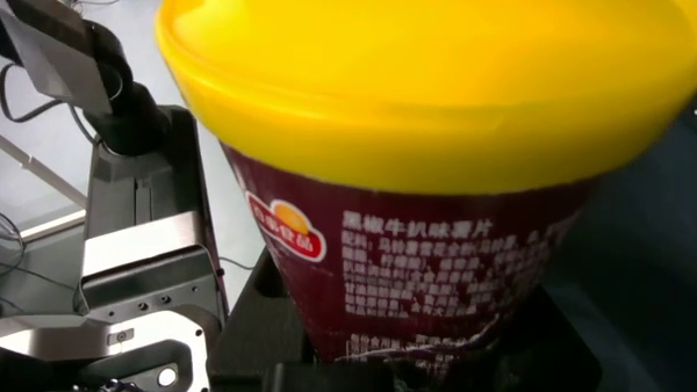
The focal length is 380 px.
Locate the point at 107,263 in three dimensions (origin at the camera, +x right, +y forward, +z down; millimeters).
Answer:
(-271, 430, 77)

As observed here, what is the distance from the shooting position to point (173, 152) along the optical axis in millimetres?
520

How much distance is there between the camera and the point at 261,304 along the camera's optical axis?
0.272ft

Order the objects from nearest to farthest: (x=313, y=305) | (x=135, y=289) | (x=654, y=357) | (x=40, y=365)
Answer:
(x=313, y=305) → (x=654, y=357) → (x=40, y=365) → (x=135, y=289)

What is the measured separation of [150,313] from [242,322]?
0.410 m

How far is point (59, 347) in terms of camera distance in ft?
1.201

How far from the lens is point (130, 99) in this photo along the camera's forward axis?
1.531 ft

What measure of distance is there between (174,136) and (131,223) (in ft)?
0.453

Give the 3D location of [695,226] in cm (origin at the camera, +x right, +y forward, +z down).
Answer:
(24.4, 26.8, 2.2)

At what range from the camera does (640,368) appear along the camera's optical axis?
0.737 ft

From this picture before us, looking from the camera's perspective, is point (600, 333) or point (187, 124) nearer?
point (600, 333)

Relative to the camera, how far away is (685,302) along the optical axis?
242 millimetres

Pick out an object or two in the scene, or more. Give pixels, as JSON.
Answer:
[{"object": "held canister", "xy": [444, 277]}]

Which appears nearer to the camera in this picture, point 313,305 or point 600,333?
point 313,305

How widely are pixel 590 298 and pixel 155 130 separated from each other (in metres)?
0.512

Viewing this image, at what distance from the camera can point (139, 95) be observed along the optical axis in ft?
1.576

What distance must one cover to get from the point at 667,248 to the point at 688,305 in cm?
3.9

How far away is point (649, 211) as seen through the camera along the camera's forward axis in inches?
10.94
